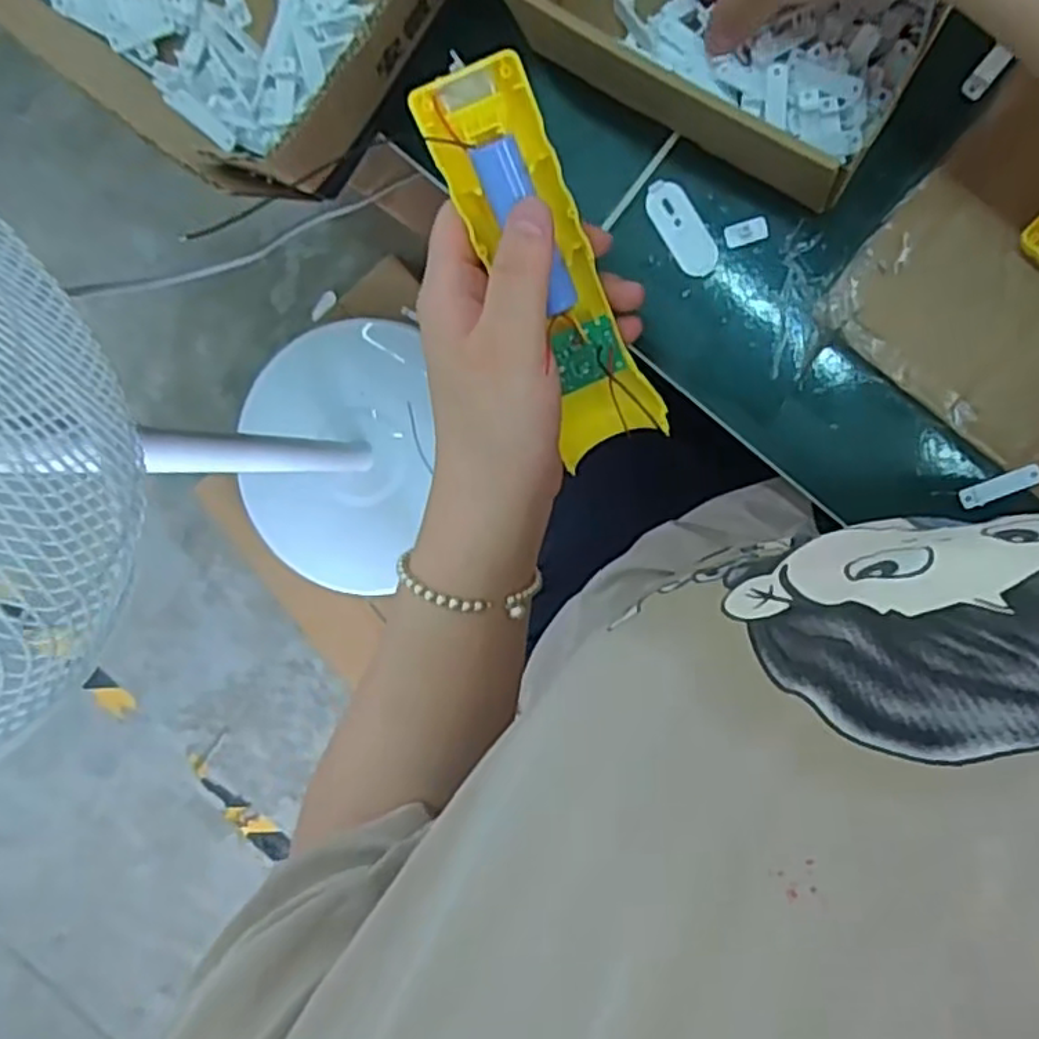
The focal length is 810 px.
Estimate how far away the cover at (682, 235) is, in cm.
39.6
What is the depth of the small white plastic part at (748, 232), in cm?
39.3
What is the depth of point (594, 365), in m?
0.312
